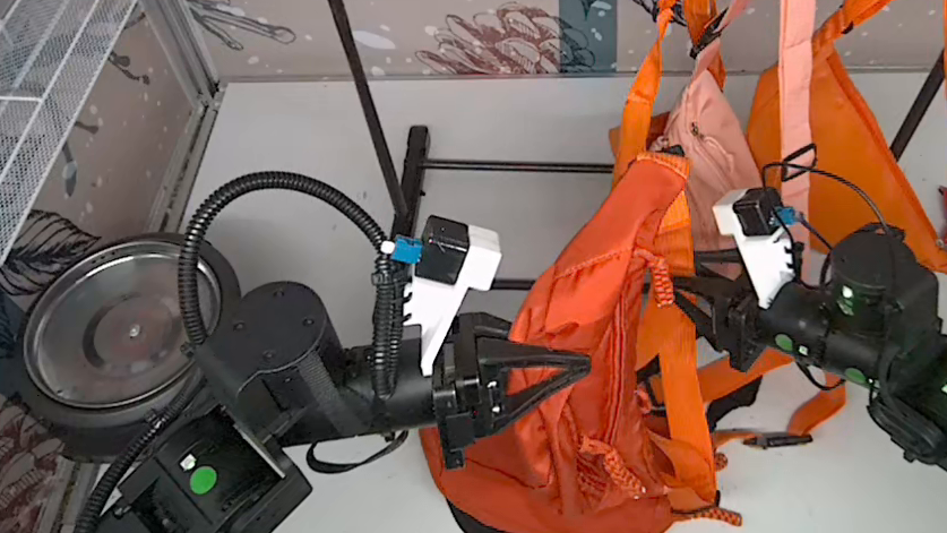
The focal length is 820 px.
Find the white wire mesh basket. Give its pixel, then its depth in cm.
(11, 76), 79.8 cm
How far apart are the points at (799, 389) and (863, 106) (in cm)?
32.2
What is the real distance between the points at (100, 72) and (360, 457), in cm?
49.9
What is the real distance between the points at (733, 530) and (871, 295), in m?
0.374
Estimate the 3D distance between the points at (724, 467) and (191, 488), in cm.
56.6
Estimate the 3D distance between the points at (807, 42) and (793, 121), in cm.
7.6
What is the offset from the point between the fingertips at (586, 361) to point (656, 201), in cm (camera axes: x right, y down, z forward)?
4.6, -10.8, -1.1
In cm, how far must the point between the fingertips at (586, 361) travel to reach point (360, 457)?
16.6
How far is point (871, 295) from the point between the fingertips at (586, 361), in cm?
20.3
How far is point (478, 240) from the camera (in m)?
0.501
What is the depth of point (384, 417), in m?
0.513
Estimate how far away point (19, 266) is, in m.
0.874
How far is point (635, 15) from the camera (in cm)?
118.2
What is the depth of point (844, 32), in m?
0.809
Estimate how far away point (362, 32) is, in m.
1.208
